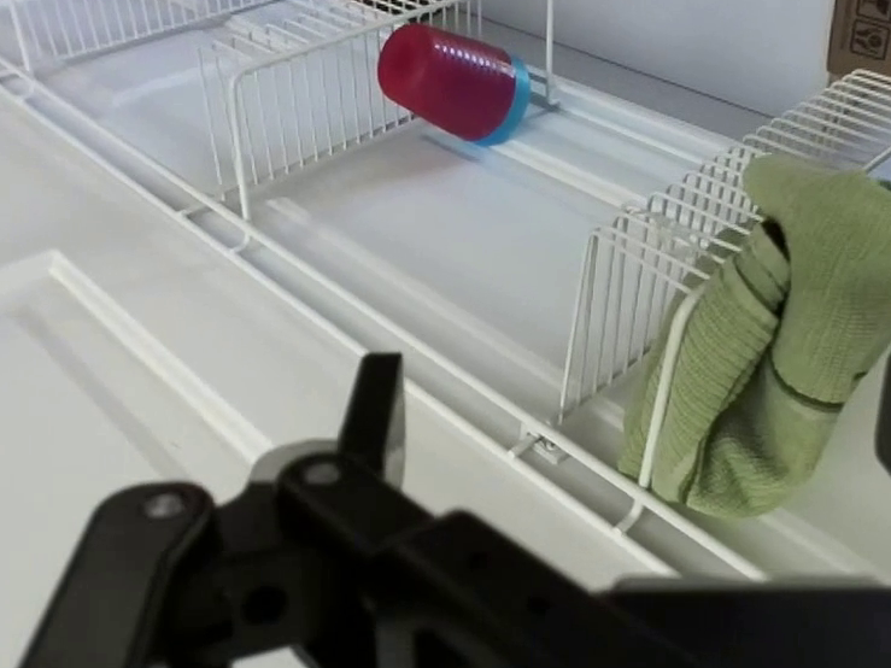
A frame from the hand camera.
Hey, how wide's the towel?
Options: 4.3 inches | 7.5 inches | 2.5 inches | 12.9 inches
-> 2.5 inches
What's the camera depth reading for the towel?
Options: 86.2 inches | 44.5 inches | 11.9 inches | 23.0 inches
-> 11.9 inches
